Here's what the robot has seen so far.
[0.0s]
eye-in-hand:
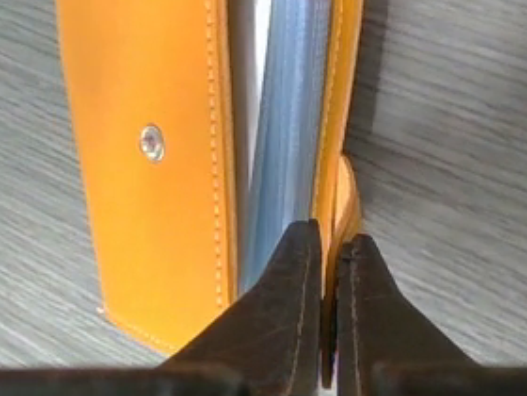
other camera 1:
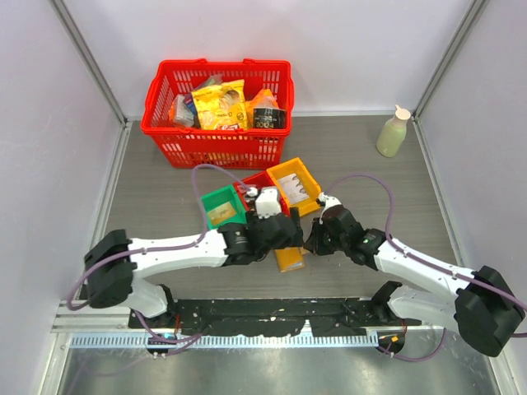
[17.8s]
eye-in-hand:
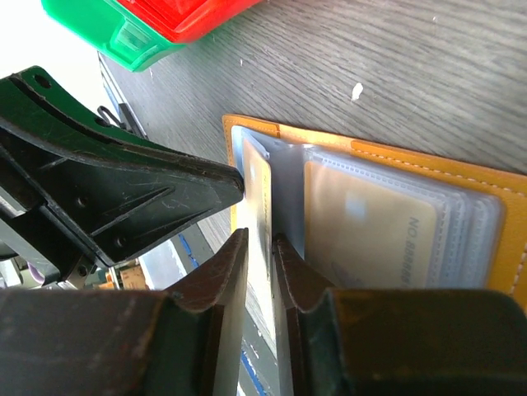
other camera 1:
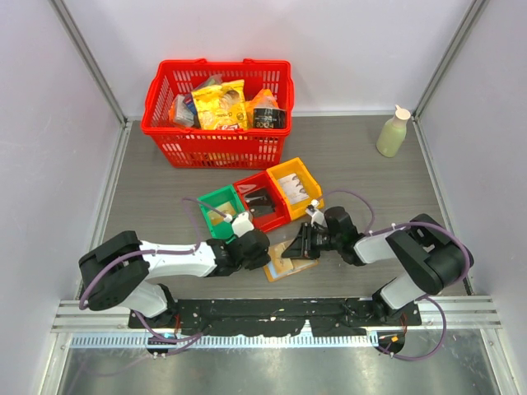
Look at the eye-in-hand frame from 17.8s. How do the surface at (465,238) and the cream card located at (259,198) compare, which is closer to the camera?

The surface at (465,238).

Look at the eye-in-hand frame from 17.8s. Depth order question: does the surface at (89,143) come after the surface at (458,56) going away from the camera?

Yes.

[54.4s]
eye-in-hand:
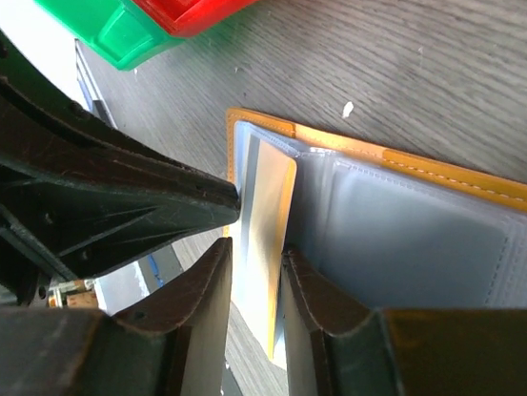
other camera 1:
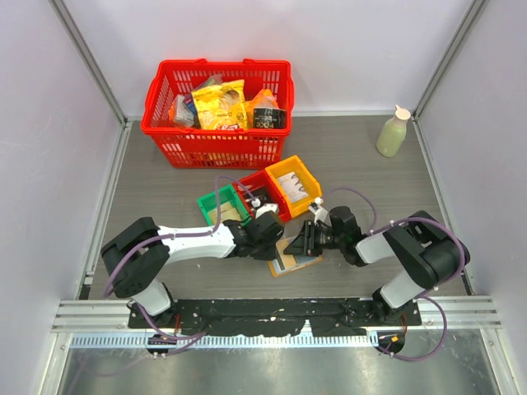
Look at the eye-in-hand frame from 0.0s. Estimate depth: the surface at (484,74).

16.7 cm.

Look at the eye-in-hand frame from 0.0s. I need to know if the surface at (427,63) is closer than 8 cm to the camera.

No.

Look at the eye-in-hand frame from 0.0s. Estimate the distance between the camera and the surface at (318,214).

17.7 cm.

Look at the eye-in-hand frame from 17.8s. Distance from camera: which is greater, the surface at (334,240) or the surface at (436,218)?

The surface at (334,240).

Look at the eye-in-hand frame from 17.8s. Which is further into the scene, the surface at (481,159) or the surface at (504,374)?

The surface at (481,159).

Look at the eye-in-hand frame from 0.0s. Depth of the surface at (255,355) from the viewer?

8.5 cm.

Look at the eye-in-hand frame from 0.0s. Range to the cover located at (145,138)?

17.7 cm.

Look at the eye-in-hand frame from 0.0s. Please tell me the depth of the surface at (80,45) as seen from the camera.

18.8 cm.

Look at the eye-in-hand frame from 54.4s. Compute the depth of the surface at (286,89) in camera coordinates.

15.0 cm.

